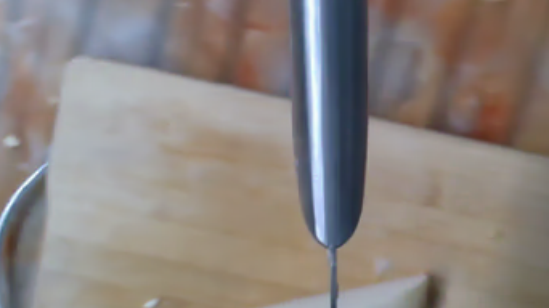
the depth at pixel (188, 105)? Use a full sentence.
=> From the lens, pixel (188, 105) is about 389 millimetres away.
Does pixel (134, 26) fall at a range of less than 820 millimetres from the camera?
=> Yep
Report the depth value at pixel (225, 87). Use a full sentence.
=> Pixel (225, 87) lies at roughly 387 millimetres from the camera.
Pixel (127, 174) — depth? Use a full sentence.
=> The estimated depth of pixel (127, 174) from the camera is 398 millimetres.
